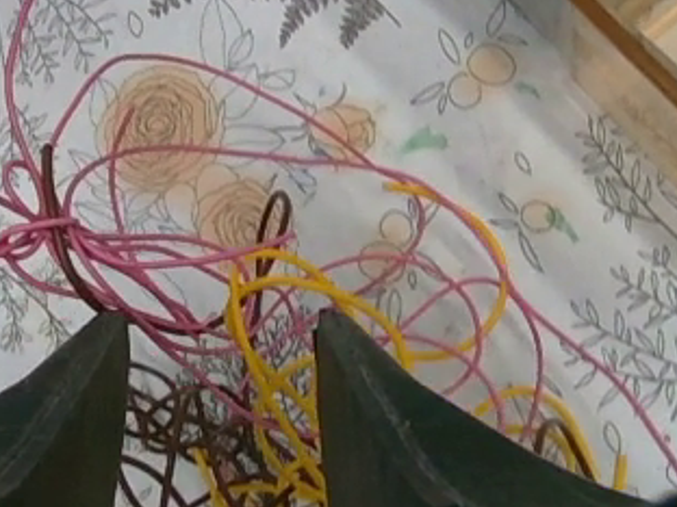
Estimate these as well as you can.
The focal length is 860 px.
Estimate the camera's range to pixel (658, 204). Reply in plain English.
Answer:
Looks like 222 mm.
I wonder if pixel (532, 118) is further away from the camera than pixel (524, 469). Reply YES or NO.
Answer:
YES
From pixel (296, 40), how far is pixel (658, 204)? Reply in plain English.
Answer:
My estimate is 107 mm.
Find the distance between pixel (586, 137) and the camera. Reply in plain English.
Answer:
Pixel (586, 137) sits about 227 mm away.
Can you tell if pixel (296, 40) is more than 500 mm away from the camera? Reply YES or NO.
Answer:
NO
Tell me the distance between the camera and pixel (480, 191). Reply in plain English.
Answer:
232 mm.
What is the depth value of pixel (504, 430)? Reply in plain English.
Answer:
Depth: 224 mm.
